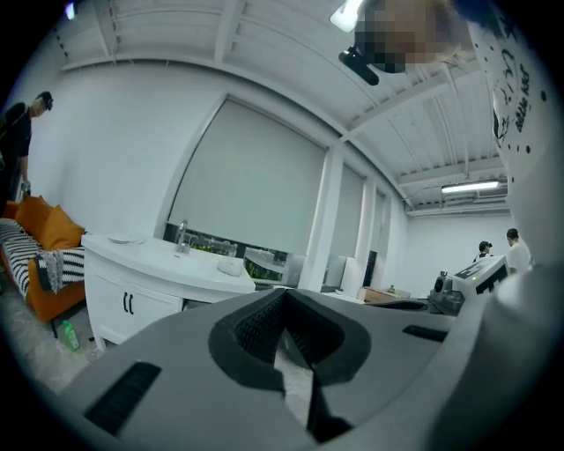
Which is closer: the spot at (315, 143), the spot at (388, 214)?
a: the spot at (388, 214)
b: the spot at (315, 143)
b
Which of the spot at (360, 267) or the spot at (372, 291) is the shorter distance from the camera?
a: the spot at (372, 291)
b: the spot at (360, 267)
a
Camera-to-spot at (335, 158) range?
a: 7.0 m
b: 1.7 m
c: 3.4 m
b
